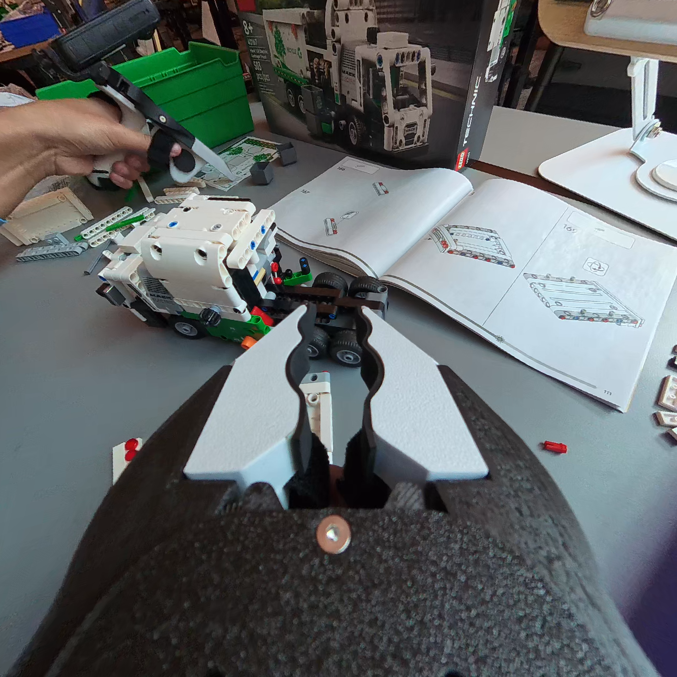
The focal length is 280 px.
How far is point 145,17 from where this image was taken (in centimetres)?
29.9

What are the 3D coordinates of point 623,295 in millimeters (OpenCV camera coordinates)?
(219, -33, 218)

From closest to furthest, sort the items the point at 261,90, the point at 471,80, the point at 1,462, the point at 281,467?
the point at 281,467, the point at 1,462, the point at 471,80, the point at 261,90

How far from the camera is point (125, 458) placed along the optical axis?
19.3 centimetres

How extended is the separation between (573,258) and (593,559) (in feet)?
0.87

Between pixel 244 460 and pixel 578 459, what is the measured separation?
0.19 metres

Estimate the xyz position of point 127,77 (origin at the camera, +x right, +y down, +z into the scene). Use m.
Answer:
(-0.379, -0.468, 0.509)

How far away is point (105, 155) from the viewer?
333mm

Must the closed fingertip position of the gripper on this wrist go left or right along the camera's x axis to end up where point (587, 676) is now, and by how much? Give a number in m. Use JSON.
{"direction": "right", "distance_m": 0.033}

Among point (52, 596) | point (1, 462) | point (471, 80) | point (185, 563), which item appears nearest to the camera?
point (185, 563)

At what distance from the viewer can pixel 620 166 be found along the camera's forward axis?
306mm

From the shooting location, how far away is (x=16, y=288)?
33.1 centimetres

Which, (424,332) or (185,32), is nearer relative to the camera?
(424,332)

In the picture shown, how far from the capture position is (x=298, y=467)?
2.92 inches

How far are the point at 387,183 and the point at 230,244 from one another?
253 mm

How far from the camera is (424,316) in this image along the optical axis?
0.23 meters

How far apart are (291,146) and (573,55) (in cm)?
112.6

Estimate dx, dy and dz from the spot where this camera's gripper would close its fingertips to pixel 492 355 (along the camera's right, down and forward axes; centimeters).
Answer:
(11.3, 2.8, 5.4)

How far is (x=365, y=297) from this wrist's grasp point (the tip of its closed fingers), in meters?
0.08

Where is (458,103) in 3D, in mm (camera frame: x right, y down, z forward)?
(119, -232, 281)

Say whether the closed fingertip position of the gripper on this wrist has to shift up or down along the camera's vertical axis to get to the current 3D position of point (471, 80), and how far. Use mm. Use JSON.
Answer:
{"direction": "up", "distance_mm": 225}

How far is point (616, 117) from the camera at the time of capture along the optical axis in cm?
89.2

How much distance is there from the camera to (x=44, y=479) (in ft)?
0.65

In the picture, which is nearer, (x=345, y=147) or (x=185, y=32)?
(x=345, y=147)

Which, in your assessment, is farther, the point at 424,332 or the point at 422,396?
the point at 424,332

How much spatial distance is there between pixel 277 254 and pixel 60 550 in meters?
0.24

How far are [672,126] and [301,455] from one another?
4.529ft
